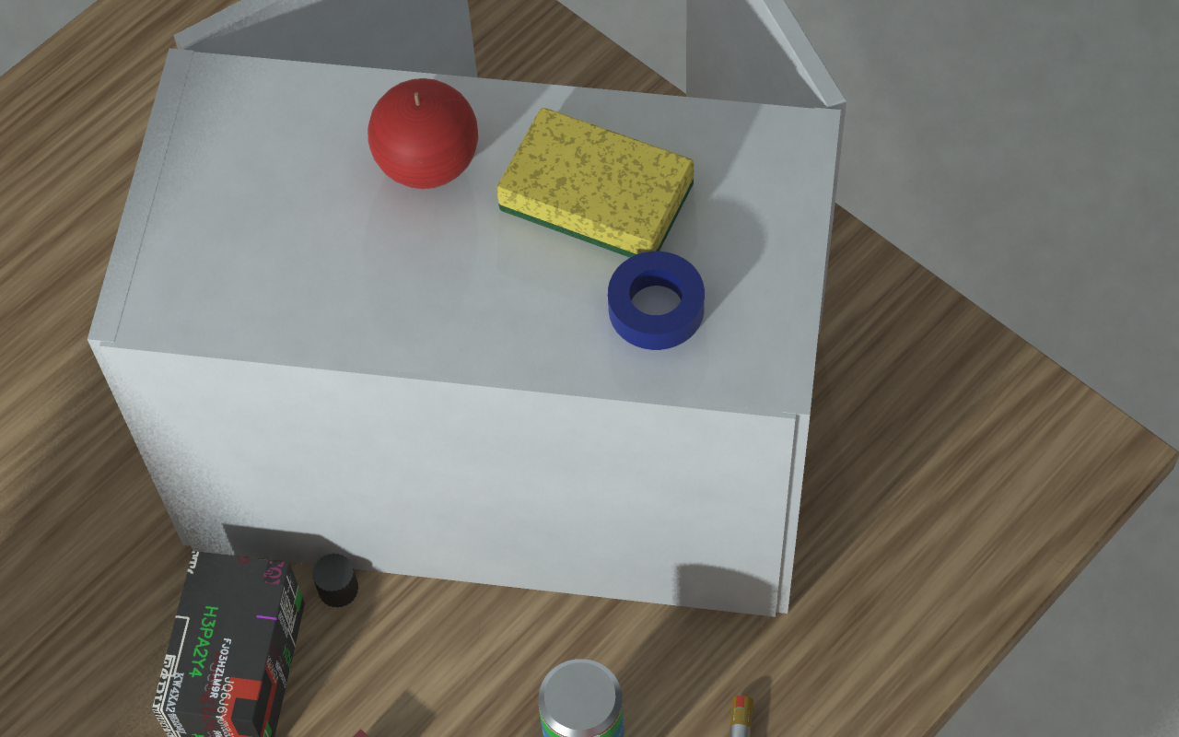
Which has the lower depth value, the cap at x=335, y=580 or the point at x=997, y=169?
=> the cap at x=335, y=580
I'm trying to tell which is farther from the camera, the point at x=1151, y=315 or the box at x=229, y=648.
=> the point at x=1151, y=315
Need depth of the point at x=616, y=519 from the camera. Report lengths in meters.
=> about 1.47 m
Can you tell how far the sponge at x=595, y=184 is from the camera? Report lengths in meters.
=> about 1.36 m
